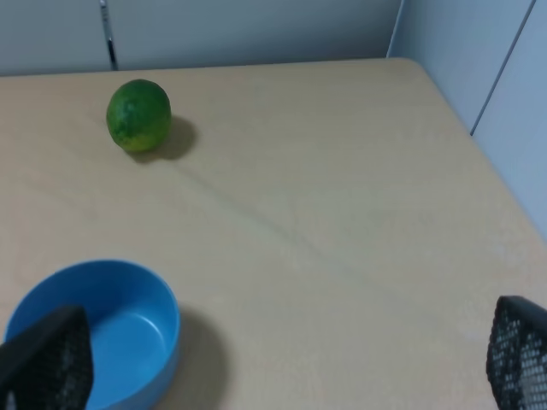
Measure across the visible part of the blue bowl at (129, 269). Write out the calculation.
Actual size ≈ 11.4 cm
Edges: (47, 278), (170, 383)
Size in pixels = √((170 − 47)² + (383 − 278)²) = 162 px
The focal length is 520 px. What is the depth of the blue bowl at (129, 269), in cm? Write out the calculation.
Depth = focal length × actual size ÷ size in pixels = 520 × 11.4 ÷ 162 = 36.6 cm
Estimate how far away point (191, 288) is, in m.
0.443
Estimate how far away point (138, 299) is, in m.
0.407
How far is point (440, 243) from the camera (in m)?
0.502
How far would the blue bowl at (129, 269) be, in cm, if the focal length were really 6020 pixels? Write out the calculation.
Depth = focal length × actual size ÷ size in pixels = 6020 × 11.4 ÷ 162 = 423.6 cm
